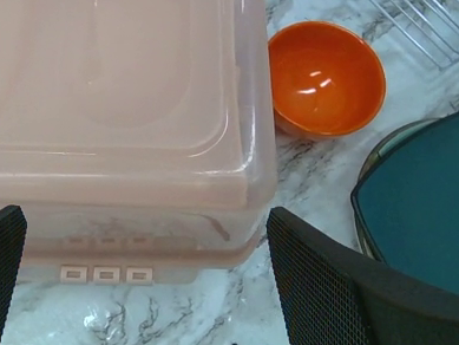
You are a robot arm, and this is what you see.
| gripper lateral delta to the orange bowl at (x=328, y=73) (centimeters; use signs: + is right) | +16.0 |
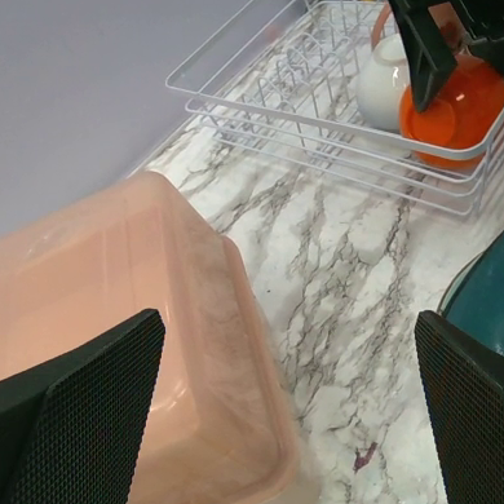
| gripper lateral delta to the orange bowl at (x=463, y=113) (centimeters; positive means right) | +14.5 |
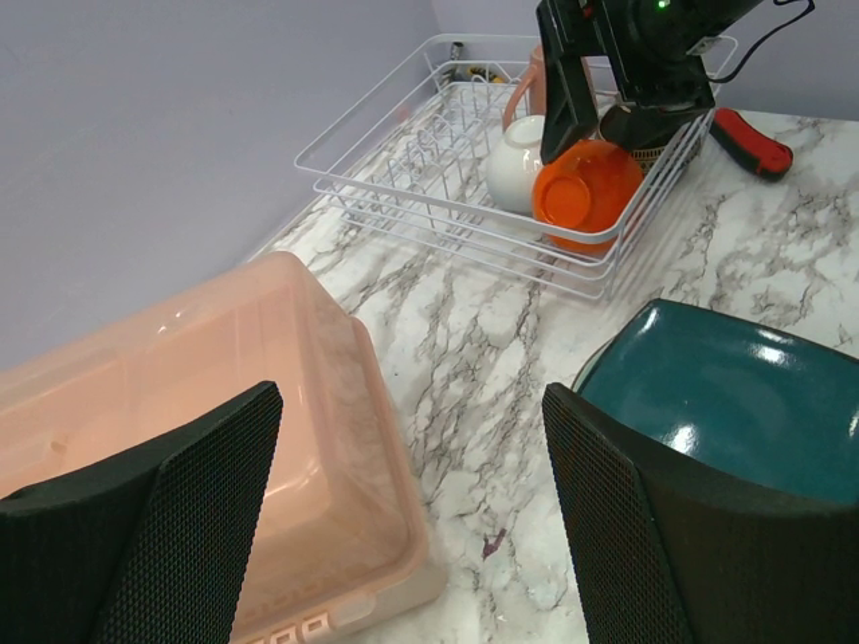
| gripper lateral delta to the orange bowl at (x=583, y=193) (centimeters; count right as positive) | +14.2 |
